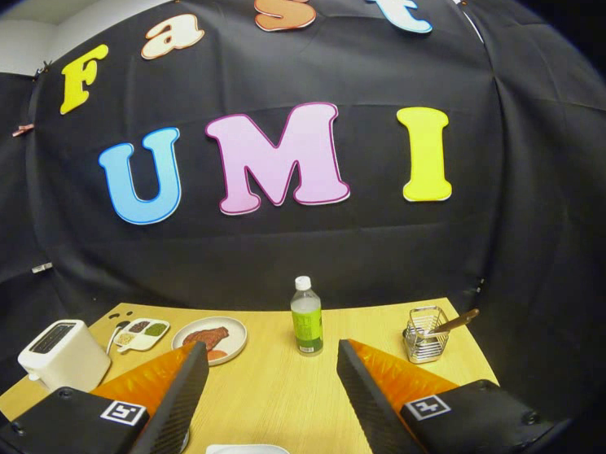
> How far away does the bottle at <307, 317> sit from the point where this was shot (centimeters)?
approximately 48.5 cm
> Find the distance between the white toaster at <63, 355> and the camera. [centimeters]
approximately 31.2 cm
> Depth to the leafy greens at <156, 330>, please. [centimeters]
approximately 62.9 cm
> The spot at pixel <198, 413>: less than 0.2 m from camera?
no
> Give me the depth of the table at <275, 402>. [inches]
approximately 15.2 in
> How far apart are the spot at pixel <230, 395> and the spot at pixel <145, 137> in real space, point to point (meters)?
approximately 0.837 m
